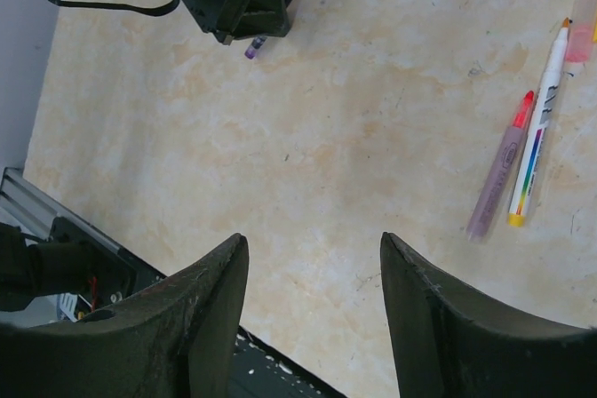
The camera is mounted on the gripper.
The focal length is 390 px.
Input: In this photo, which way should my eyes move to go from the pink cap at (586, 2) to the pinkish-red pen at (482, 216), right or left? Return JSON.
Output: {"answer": "left"}
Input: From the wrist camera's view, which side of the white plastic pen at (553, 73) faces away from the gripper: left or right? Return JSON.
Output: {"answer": "right"}
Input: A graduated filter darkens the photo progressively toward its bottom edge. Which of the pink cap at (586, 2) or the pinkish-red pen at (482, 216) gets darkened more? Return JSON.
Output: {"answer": "the pinkish-red pen"}
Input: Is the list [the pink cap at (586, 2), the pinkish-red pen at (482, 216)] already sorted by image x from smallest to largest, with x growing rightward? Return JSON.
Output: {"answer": "no"}
